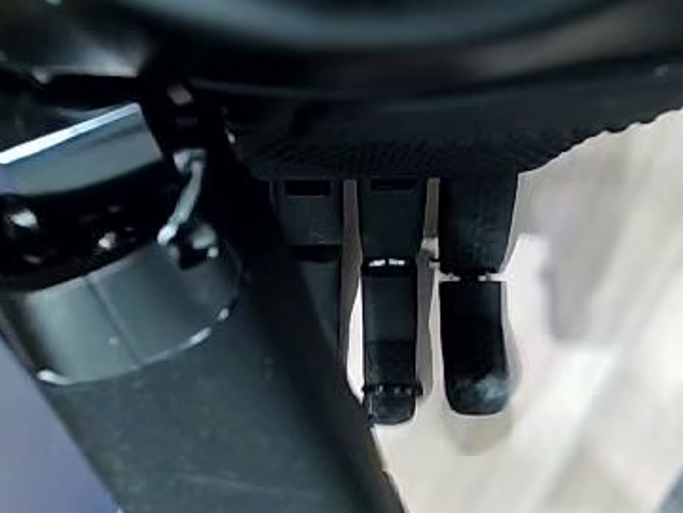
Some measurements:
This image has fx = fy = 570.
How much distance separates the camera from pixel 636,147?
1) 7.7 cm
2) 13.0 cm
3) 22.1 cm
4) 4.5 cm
2
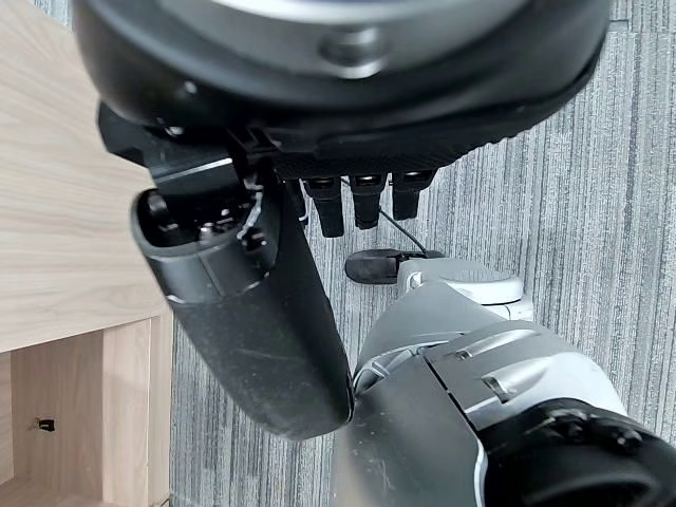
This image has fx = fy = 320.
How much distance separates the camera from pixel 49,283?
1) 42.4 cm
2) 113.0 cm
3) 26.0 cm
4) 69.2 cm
1
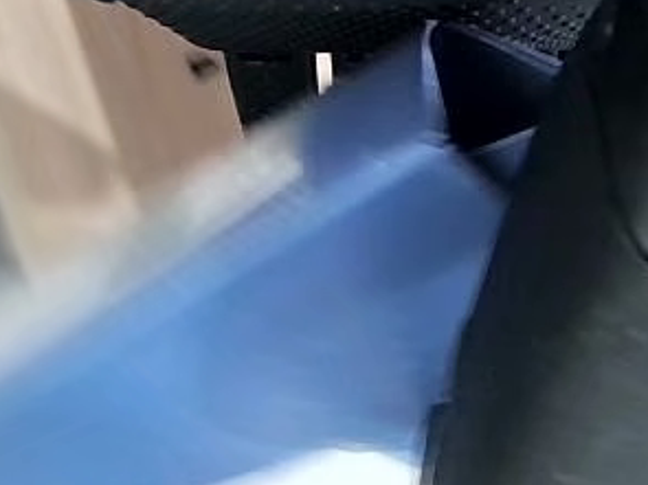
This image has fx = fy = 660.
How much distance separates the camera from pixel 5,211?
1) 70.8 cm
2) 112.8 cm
1
